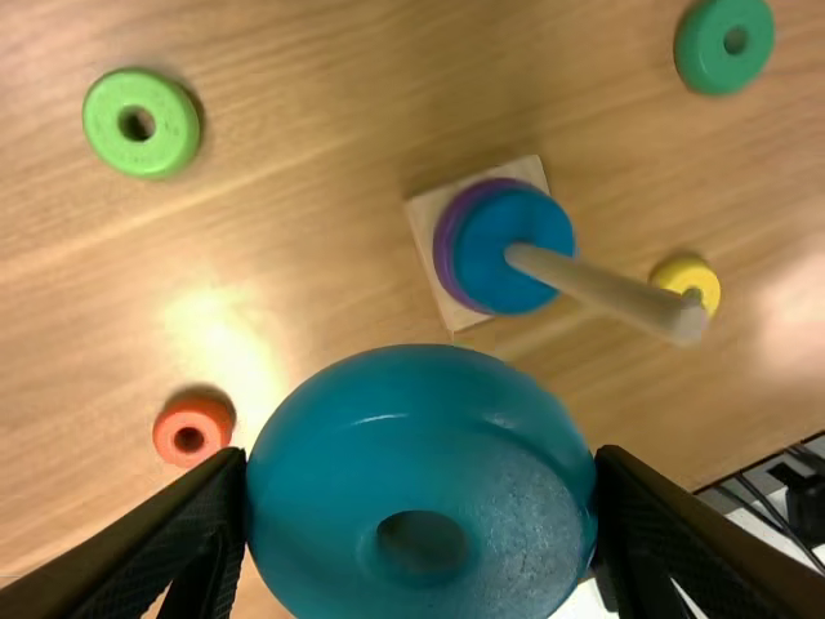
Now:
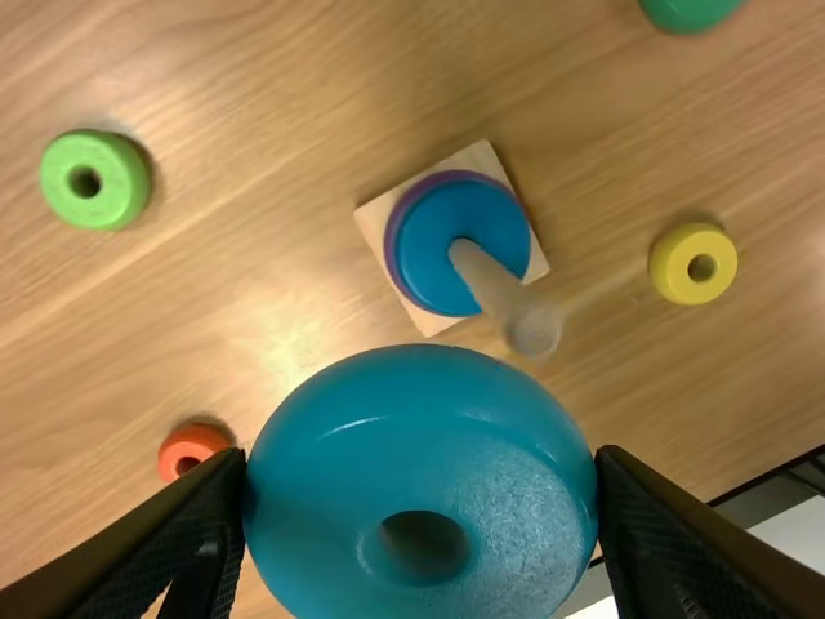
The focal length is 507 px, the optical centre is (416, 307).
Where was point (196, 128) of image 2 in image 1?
[259, 91]
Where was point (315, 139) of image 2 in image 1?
[375, 125]
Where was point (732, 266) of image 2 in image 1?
[715, 300]
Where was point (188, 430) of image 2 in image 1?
[190, 401]
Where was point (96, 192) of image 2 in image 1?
[144, 137]
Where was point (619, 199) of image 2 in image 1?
[631, 228]
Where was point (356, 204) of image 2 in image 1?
[404, 195]
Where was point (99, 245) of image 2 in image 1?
[128, 194]
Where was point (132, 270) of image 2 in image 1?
[159, 225]
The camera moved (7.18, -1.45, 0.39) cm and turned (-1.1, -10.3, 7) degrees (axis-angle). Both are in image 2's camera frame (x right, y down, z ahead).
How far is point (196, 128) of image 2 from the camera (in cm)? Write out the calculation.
In image 1: (259, 91)
Lens distortion: small
Corrected for the turn = (259, 91) rotated by (1.1, 10.3, -7) degrees = (329, 103)
Disparity in x = 329 - 196 = 133 px
Pixels from centre = 329 - 416 = -87 px
Depth = (focal length * move right - pixels from centre * move ahead) / disparity = (507 * 7.18 - (-87) * 0.39) / 133 = (3640.26 - (-33.93)) / 133 = 3674.19 / 133 = 27.6 cm
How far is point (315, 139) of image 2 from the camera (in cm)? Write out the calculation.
In image 1: (375, 125)
Lens distortion: small
Corrected for the turn = (375, 125) rotated by (1.1, 10.3, -7) degrees = (444, 115)
Disparity in x = 444 - 315 = 129 px
Pixels from centre = 444 - 416 = 28 px
Depth = (focal length * move right - pixels from centre * move ahead) / disparity = (507 * 7.18 - 28 * 0.39) / 129 = (3640.26 - 10.92) / 129 = 3629.34 / 129 = 28.1 cm
